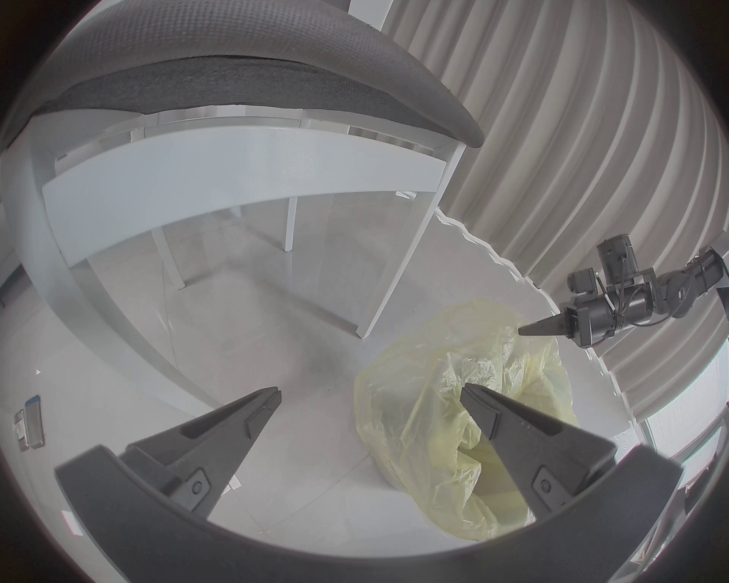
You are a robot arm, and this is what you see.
1. Tell me the distance from the viewpoint to the spot at [344, 222]. Report lengths in centimeters.
The spot at [344, 222] sits about 84.0 cm away.
2. what depth is the spot at [530, 186] at
Report lengths in centimeters.
84.7 cm or so.
3. Straight-line distance, the spot at [420, 212] to the spot at [530, 186]? Report lengths in centimeters.
Best guess: 119.8 cm.
4. I need to know: is the spot at [441, 262] over 60 cm from the camera?
yes
5. So how far away from us is the spot at [245, 429] in this picture? Report lengths in centimeters.
About 6.4 cm.
6. So how far away from us is the spot at [305, 262] in this picture? Report lengths in centimeters.
59.8 cm from the camera.
7. depth from camera for the spot at [297, 383]
Report lengths in centimeters.
The spot at [297, 383] sits about 35.6 cm away.
8. Depth reading at the spot at [420, 212]? Report lengths in centimeters.
About 25.4 cm from the camera.
